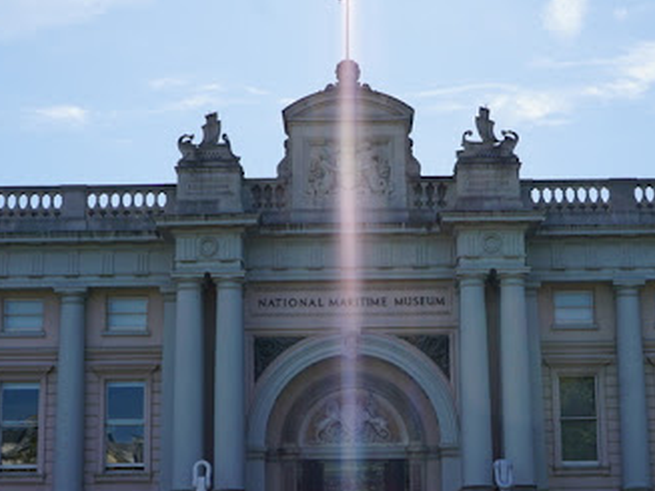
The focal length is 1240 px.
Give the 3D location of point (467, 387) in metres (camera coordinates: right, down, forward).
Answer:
(3.51, 3.56, 30.71)

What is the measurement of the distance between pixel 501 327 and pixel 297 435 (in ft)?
19.9

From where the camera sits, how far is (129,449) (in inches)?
1270

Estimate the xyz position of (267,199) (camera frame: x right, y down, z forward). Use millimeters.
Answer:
(-1587, -1214, 32978)

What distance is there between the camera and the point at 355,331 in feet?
105

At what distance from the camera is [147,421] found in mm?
32301

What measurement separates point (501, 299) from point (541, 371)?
7.95ft

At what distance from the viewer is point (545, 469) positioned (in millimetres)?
31420

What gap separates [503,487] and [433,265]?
20.3 feet

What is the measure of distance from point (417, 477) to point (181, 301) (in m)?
7.61

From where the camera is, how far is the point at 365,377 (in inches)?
1277

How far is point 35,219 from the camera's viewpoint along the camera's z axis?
33458 millimetres

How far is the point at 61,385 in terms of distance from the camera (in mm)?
32184

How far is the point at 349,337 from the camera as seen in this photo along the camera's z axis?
3181cm

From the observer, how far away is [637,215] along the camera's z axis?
108ft

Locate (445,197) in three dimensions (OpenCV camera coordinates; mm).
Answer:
(3134, -1271, 32777)

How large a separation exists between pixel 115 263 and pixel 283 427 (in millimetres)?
6220

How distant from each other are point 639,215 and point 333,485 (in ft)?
35.7
